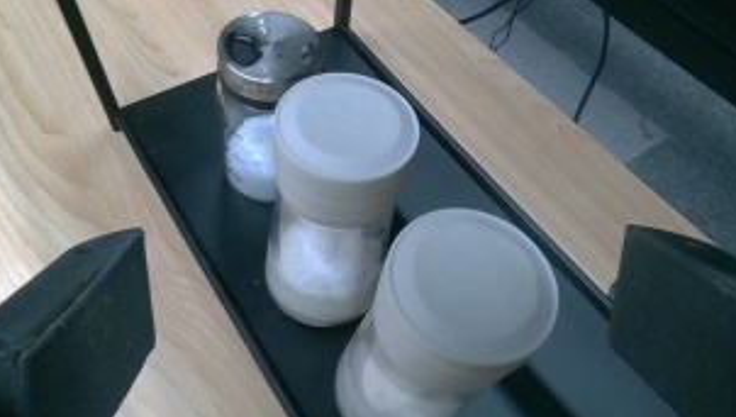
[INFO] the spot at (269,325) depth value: 30 cm
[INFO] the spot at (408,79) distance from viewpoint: 45 cm
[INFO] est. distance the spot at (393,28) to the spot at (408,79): 7 cm
